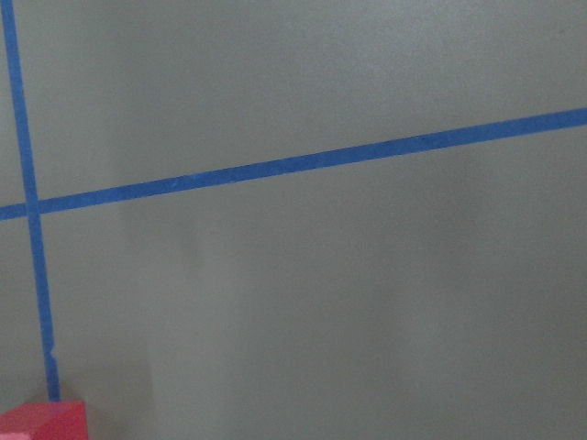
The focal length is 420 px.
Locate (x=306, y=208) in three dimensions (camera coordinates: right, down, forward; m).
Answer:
(0.008, -0.006, 0.273)

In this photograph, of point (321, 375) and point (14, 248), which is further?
point (14, 248)

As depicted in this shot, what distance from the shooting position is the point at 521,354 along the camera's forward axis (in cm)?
25.2

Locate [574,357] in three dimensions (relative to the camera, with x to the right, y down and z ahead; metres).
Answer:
(0.165, 0.082, 0.247)

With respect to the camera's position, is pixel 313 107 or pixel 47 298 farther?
pixel 47 298

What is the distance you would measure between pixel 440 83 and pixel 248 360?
21.5cm

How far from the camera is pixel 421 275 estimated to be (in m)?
0.261

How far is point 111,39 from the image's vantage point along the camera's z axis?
0.970ft

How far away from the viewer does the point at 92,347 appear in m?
0.296

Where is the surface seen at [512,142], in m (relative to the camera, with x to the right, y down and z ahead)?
(0.131, -0.046, 0.253)

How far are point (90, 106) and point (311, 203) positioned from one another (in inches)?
6.75

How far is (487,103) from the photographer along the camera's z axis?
10.06 inches

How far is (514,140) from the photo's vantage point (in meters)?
0.253

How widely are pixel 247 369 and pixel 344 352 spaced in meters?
0.065

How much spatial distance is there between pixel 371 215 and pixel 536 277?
10.3 centimetres

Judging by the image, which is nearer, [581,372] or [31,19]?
[581,372]

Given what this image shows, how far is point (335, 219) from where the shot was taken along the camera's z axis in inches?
10.63

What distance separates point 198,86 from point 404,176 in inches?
5.84

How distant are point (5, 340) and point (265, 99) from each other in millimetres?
256

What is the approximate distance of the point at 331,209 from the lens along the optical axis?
271mm

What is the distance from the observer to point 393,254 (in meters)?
0.264
